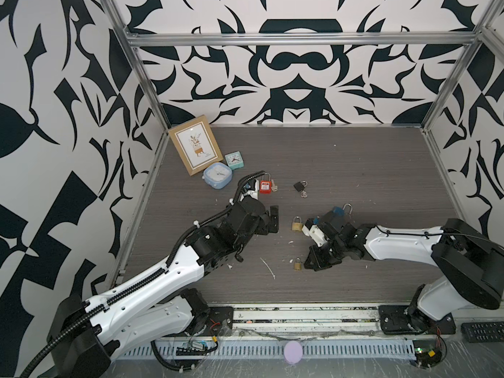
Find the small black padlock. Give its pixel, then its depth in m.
(299, 186), 1.034 m
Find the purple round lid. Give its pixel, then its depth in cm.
(293, 351), 63.7 cm
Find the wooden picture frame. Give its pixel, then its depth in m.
(197, 146), 1.047 m
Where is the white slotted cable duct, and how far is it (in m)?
(334, 349), 0.721 m
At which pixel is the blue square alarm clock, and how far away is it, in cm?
(216, 175), 102.7 cm
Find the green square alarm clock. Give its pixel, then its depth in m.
(234, 160), 1.093 m
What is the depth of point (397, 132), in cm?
125.5
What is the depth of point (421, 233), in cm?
53.7
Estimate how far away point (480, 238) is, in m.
0.482
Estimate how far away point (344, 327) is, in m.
0.752
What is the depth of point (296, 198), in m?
1.015
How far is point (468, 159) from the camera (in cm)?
101.7
